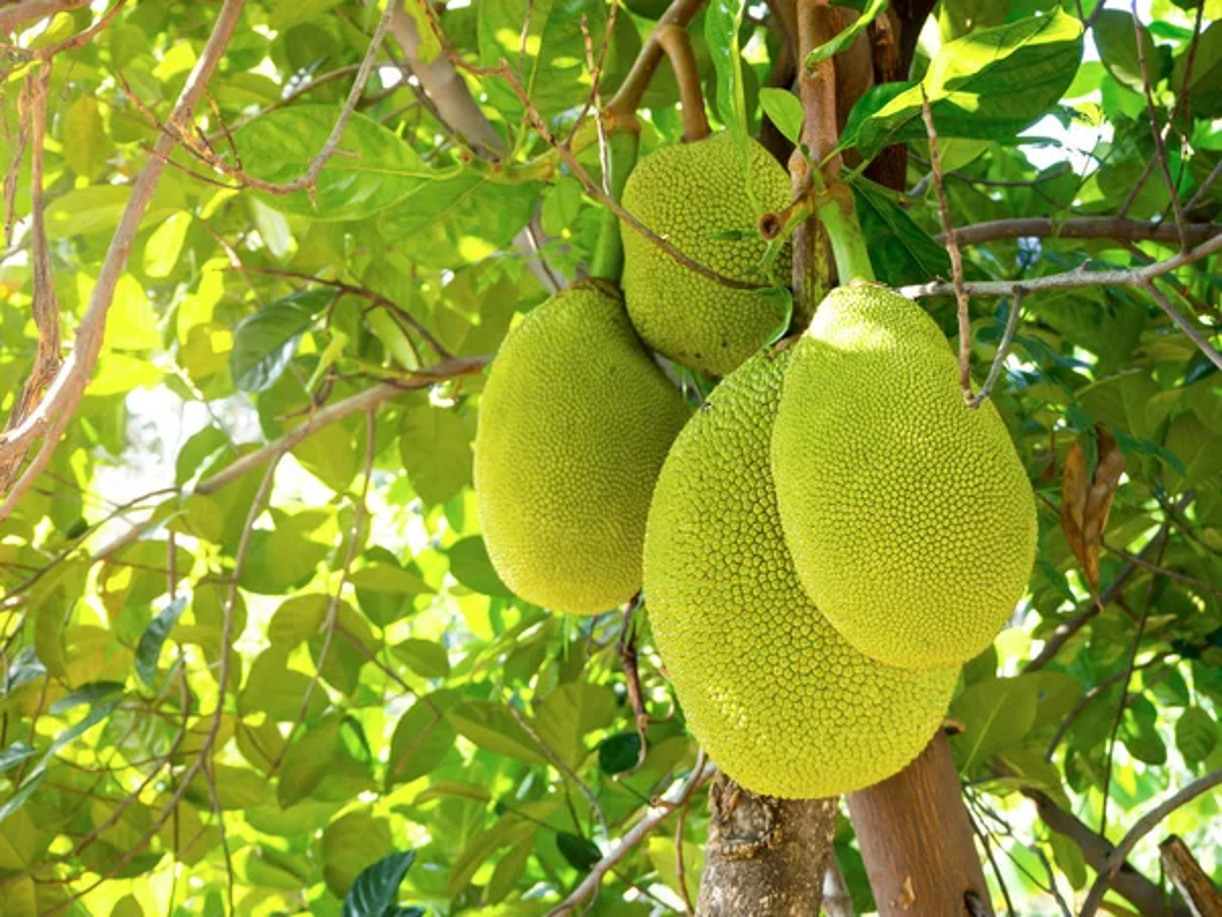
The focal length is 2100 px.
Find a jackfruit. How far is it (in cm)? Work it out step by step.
Location: (766, 620)
Edges: (685, 428), (840, 791)
Size in the image = √((840 - 685)² + (791 - 428)²) = 395 px
Physical size ≈ 30.9 cm
Distance from the camera = focal length × physical size / size in the image = 2100 × 30.9 / 395 = 164.3 cm
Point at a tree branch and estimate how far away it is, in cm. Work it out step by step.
Location: (306, 430)
Edges: (94, 557), (489, 357)
Size in the image = √((489 - 94)² + (557 - 357)²) = 443 px
Physical size ≈ 50.7 cm
Distance from the camera = focal length × physical size / size in the image = 2100 × 50.7 / 443 = 240.3 cm
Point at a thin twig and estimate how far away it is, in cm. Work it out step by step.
Location: (341, 587)
Edges: (275, 771), (373, 412)
Size in the image = √((373 - 275)² + (771 - 412)²) = 372 px
Physical size ≈ 42.6 cm
Distance from the camera = focal length × physical size / size in the image = 2100 × 42.6 / 372 = 240.5 cm
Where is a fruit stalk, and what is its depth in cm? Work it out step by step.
Location: (614, 186)
Edges: (603, 278), (624, 131)
Size in the image = √((624 - 603)² + (278 - 131)²) = 148 px
Physical size ≈ 14.2 cm
Distance from the camera = focal length × physical size / size in the image = 2100 × 14.2 / 148 = 201.5 cm
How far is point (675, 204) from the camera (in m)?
1.891
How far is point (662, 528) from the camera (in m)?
1.698
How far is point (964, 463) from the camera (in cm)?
155.3
